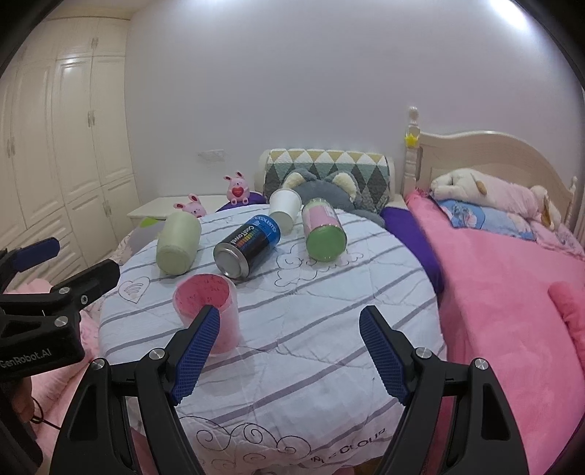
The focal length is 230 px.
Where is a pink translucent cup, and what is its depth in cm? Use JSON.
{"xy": [202, 289], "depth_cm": 23.1}
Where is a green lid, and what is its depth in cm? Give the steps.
Pixel: (325, 241)
Edge pixels: (306, 243), (346, 243)
Span in pixels = 346 - 306 = 40 px
Real span ≈ 6.3 cm
Depth = focal length × real span / span in pixels = 230 × 6.3 / 40 = 36.2 cm
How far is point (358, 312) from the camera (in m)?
0.258
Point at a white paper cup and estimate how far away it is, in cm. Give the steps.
Pixel: (285, 201)
Edge pixels: (270, 205), (297, 215)
Span in pixels = √((297 - 270)² + (215 - 205)²) = 29 px
Real span ≈ 5.9 cm
Depth = focal length × real span / span in pixels = 230 × 5.9 / 29 = 46.8 cm
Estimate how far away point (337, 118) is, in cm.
107.7
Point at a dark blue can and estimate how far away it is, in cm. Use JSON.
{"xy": [244, 249], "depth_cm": 30.8}
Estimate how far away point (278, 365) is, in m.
0.201
